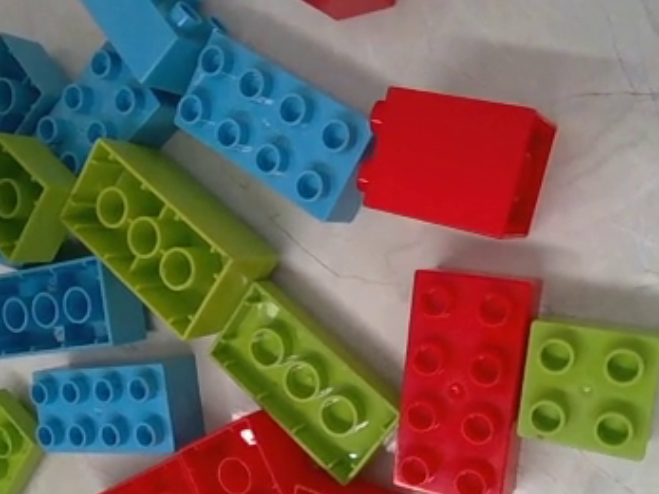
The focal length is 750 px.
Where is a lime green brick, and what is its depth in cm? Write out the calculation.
Location: (591, 373)
Opposite edges: (525, 378), (654, 398)
Apparent size = √((654 - 525)² + (398 - 378)²) = 131 px
Physical size ≈ 3.1 cm
Distance from the camera = focal length · physical size / apparent size = 750 · 3.1 / 131 = 17.7 cm
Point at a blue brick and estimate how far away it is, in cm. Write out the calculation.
Location: (249, 111)
Opposite edges: (255, 173), (307, 84)
Apparent size = √((307 - 255)² + (173 - 84)²) = 103 px
Physical size ≈ 3.0 cm
Distance from the camera = focal length · physical size / apparent size = 750 · 3.0 / 103 = 21.8 cm
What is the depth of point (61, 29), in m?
0.281
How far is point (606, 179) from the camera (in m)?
0.198
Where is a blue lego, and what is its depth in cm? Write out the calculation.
Location: (71, 303)
Opposite edges: (57, 263), (67, 347)
Apparent size = √((67 - 57)² + (347 - 263)²) = 85 px
Physical size ≈ 3.1 cm
Distance from the camera = focal length · physical size / apparent size = 750 · 3.1 / 85 = 27.4 cm
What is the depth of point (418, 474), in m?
0.214
